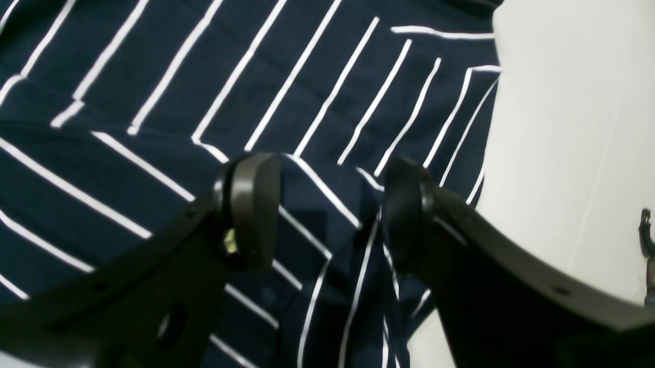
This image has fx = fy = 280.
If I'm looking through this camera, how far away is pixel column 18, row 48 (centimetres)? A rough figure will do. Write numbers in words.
thirteen centimetres

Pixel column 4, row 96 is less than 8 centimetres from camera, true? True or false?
false

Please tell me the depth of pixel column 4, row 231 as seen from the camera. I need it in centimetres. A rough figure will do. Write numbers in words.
thirteen centimetres

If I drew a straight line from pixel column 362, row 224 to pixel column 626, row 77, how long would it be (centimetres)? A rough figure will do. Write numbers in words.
thirty-three centimetres

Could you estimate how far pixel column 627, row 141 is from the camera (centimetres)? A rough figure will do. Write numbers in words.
twenty-nine centimetres

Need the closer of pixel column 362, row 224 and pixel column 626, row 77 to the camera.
pixel column 362, row 224

